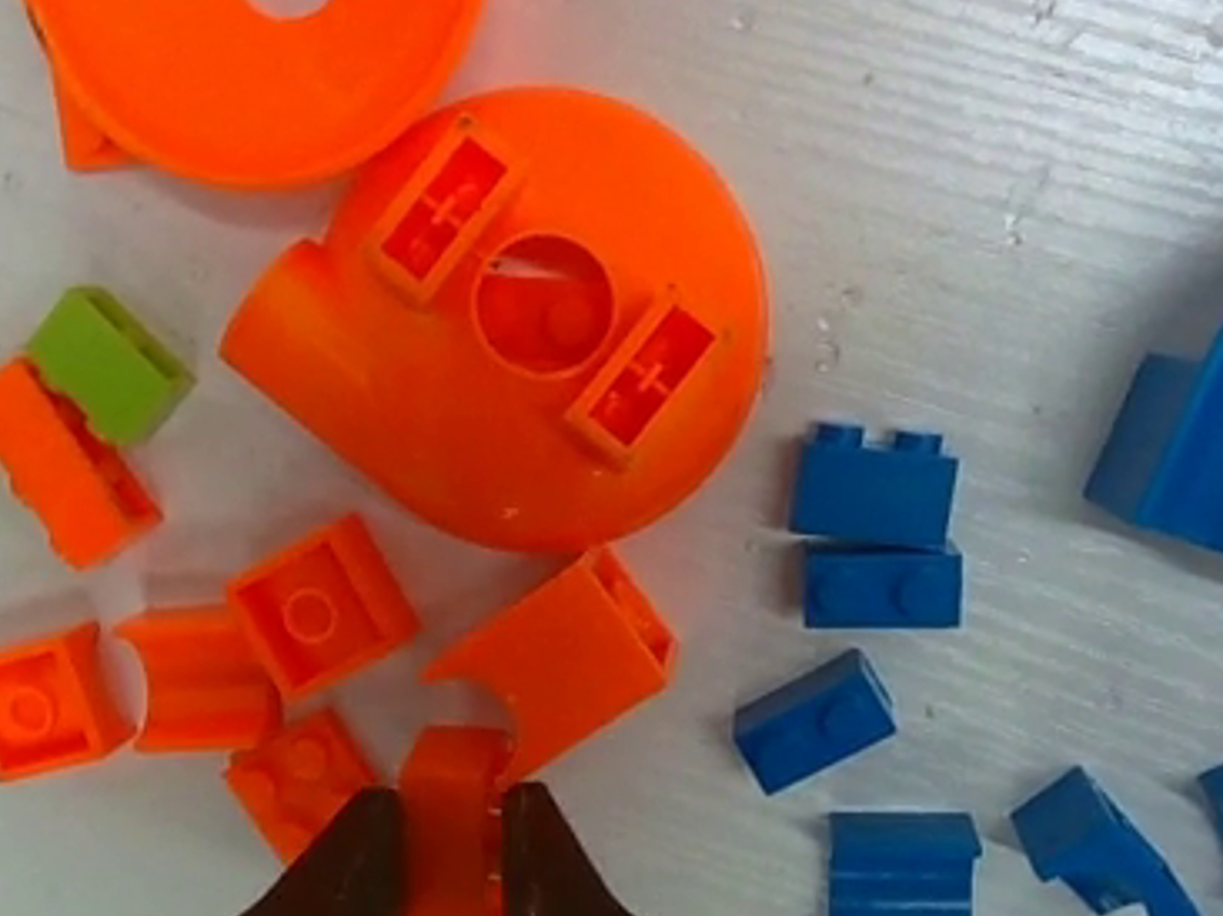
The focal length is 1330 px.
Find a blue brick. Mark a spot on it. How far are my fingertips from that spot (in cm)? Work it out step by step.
Where the fingertips would meet: pixel (454, 812), depth: about 14.9 cm
Blue brick: pixel (833, 713), depth: about 13.8 cm
Forward = object depth - fingertip depth = 13.8 - 14.9 = -1.1 cm
Right of the fingertips: about 4.0 cm
Down from the fingertips: about -1.2 cm
Straight-line distance = sqrt(forward^2 + right^2 + down^2) = sqrt((-1.1)^2 + 4.0^2 + (-1.2)^2) = 4.3 cm
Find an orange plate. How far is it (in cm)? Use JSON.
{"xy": [222, 95], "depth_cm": 13.1}
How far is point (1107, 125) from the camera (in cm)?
12.9
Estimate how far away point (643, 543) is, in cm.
14.9
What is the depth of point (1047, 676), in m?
0.144
